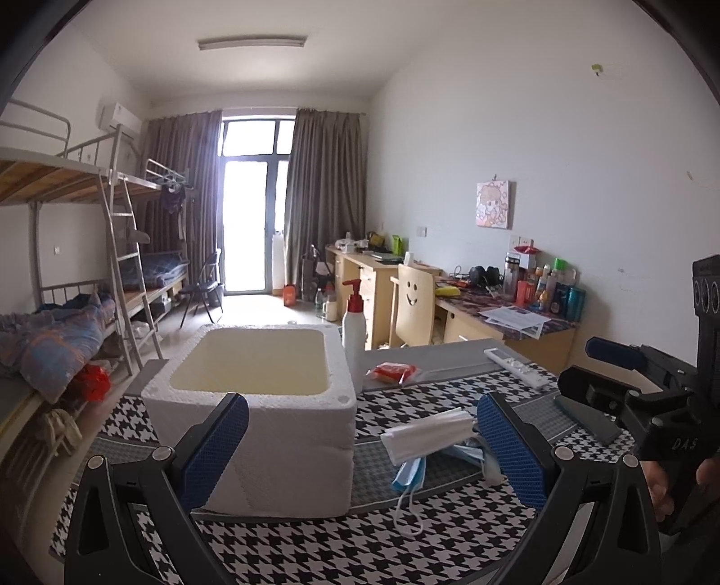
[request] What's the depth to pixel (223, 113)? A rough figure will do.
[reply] 9 feet
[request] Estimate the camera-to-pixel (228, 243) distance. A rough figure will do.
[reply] 12 feet
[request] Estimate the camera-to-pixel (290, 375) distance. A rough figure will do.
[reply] 1 foot
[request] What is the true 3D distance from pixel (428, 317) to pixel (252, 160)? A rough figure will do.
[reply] 12 feet
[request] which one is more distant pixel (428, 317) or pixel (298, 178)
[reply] pixel (298, 178)
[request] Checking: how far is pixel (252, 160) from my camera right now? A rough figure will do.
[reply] 11 feet
